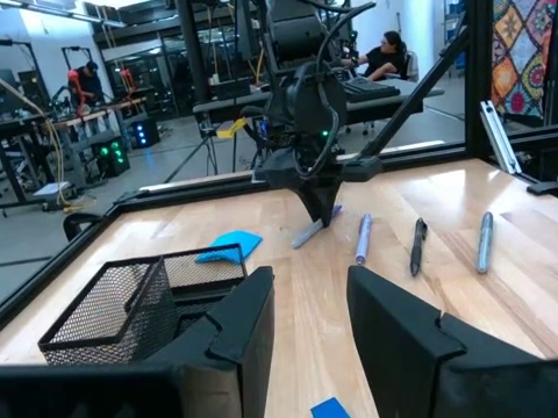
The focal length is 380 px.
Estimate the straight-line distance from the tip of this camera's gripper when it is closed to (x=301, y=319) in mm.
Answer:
269

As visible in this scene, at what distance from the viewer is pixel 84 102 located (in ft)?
15.403

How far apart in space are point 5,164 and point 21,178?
42.1 centimetres

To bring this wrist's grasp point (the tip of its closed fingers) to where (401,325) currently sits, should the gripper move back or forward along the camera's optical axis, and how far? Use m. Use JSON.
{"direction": "back", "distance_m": 0.040}

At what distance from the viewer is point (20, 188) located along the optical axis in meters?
3.984

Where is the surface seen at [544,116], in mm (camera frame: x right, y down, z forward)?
(2300, -801, 3263)

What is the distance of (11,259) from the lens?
2.817 m

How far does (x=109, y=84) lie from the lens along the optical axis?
512.1 cm

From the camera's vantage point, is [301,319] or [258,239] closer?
[301,319]

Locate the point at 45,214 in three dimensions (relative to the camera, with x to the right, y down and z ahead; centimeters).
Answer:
(-235.1, 5.3, 372.7)

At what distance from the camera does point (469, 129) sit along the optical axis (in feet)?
2.297

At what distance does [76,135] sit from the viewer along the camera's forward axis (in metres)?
4.486

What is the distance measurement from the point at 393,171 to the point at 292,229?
0.273 metres

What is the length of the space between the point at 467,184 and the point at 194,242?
0.440 metres

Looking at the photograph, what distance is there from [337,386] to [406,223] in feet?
0.933

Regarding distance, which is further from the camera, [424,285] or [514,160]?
[514,160]

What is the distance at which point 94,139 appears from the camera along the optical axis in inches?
180.69

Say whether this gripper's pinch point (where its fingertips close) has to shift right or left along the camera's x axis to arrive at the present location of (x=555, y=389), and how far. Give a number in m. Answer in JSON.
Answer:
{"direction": "right", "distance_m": 0.019}

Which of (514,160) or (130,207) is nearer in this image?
(514,160)

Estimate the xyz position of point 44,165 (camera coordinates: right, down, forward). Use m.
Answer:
(-2.658, -0.494, 4.195)

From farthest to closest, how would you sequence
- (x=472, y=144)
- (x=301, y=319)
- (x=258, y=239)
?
1. (x=472, y=144)
2. (x=258, y=239)
3. (x=301, y=319)

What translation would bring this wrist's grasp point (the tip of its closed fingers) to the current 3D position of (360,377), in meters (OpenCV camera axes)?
(0.054, 0.109, 0.176)

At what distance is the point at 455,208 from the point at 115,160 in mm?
4844

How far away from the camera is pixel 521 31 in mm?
3406

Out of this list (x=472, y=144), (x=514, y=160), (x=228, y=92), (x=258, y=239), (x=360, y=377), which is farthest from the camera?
(x=228, y=92)

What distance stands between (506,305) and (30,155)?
4869mm

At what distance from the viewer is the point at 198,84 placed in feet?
4.006
